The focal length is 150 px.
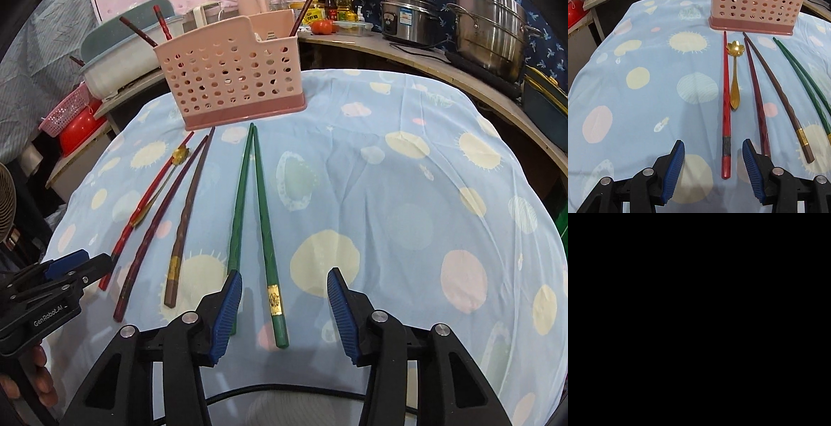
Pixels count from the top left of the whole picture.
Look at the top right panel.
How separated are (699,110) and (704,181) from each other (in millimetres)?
73

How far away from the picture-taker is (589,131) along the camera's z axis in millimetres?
140

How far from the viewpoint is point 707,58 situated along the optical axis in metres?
0.206

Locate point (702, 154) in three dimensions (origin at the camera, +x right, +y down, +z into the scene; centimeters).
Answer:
(0.2, 4.4, 13.3)

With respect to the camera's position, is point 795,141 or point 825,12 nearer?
point 795,141

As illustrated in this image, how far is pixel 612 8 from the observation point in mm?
430

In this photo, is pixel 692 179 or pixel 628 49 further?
pixel 628 49

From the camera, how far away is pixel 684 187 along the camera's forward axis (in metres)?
0.116

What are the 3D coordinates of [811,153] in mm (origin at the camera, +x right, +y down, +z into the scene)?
(116, 51, 122)

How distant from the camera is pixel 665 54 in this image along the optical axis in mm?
212

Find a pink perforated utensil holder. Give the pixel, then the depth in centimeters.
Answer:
(753, 0), 20.3 centimeters

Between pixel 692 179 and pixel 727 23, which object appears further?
pixel 727 23

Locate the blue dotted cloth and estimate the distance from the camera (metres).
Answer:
(638, 115), 0.155 metres

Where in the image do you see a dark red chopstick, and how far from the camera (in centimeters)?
(757,98), 16.6 centimeters

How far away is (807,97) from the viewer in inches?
6.54

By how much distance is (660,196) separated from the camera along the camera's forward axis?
6.6cm

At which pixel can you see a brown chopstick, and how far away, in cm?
(786, 102), 16.0 cm

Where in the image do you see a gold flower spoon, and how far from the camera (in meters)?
[734, 76], 0.187 meters

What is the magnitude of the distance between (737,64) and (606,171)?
0.673ft

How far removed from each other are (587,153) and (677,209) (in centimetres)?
10.9

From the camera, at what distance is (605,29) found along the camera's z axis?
1.561ft

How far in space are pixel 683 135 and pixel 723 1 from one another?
22.7cm
